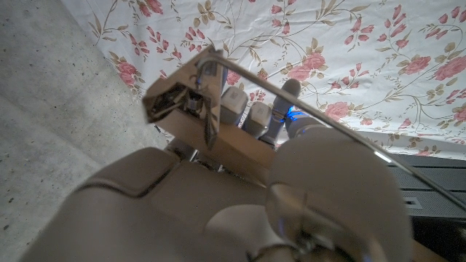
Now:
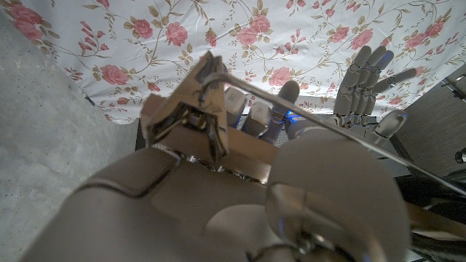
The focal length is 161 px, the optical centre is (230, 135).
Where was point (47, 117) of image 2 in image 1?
[126, 140]
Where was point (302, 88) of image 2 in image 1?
[364, 124]
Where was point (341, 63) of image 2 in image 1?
[419, 96]
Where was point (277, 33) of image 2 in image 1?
[333, 68]
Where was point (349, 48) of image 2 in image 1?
[431, 79]
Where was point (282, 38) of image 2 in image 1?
[339, 73]
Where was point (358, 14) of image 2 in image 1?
[445, 41]
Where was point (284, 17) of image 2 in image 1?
[342, 52]
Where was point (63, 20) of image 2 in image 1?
[148, 70]
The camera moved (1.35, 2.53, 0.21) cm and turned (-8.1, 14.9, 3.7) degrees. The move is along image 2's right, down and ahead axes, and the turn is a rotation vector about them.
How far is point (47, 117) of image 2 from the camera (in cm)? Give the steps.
In image 1: (126, 140)
Lens distortion: small
Corrected for the turn = (126, 140) rotated by (8.1, -14.9, -3.7) degrees = (52, 125)
Shift in y = 125 - 117 = 8 px, too small to triangulate
Depth by eye ≈ 57.2 cm
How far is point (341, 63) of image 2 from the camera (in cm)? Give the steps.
In image 1: (419, 96)
Lens distortion: small, but non-square pixels can throw off triangulation
Depth by eye ≈ 58.5 cm
